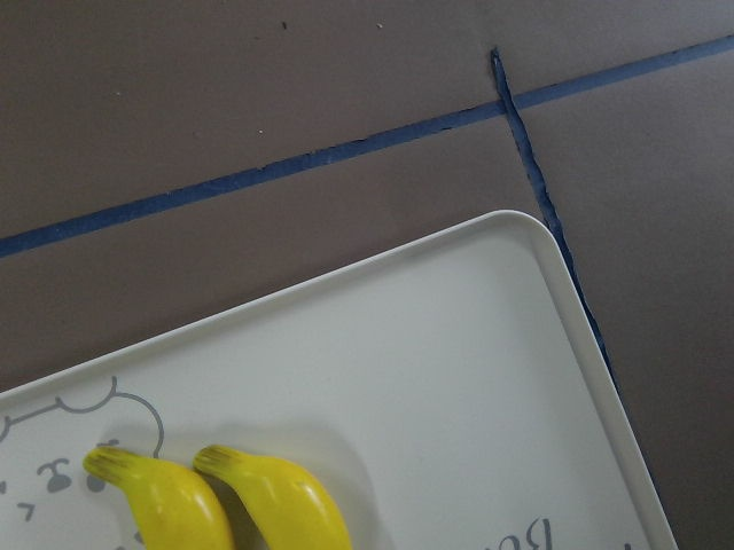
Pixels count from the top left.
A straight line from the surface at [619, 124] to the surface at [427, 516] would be 28 centimeters long.
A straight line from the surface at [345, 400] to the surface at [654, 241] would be 23 centimeters long.
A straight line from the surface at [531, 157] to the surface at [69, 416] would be 31 centimeters long.
